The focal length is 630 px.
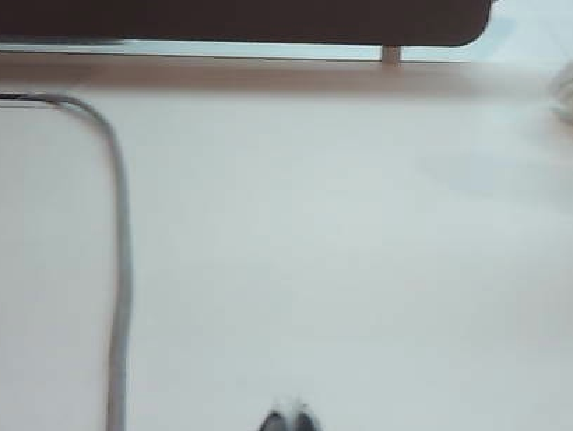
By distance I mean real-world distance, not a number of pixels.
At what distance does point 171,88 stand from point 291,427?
43.1 centimetres

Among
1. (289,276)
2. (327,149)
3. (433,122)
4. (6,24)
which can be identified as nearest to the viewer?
(289,276)

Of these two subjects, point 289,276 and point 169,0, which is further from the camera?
point 169,0

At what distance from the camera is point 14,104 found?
0.62m

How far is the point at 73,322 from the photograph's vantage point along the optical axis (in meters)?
0.36

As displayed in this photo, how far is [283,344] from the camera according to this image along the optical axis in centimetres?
33.3

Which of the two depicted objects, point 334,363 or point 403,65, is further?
point 403,65

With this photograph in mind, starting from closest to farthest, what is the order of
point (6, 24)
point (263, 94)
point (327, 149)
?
point (327, 149) → point (263, 94) → point (6, 24)

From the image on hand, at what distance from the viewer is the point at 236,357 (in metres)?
0.33

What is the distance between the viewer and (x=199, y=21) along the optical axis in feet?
2.22

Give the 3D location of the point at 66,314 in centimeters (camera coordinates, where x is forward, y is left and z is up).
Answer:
(36.3, 11.8, -5.3)

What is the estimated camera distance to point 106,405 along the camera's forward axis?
1.012ft

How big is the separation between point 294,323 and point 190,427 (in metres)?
0.08

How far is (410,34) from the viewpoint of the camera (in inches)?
25.42

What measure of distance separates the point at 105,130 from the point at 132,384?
0.984ft

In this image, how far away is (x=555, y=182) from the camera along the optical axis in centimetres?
45.7

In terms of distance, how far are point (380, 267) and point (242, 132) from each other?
0.718ft

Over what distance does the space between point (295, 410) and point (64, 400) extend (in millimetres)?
107

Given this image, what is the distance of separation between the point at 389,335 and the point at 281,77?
390mm

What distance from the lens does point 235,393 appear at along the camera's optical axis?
0.31m

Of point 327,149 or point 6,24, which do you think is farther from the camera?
point 6,24

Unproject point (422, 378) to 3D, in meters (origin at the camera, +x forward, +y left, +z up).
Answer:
(0.308, -0.066, -0.079)

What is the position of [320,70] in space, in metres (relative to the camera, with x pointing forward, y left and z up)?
(0.673, -0.036, 0.155)
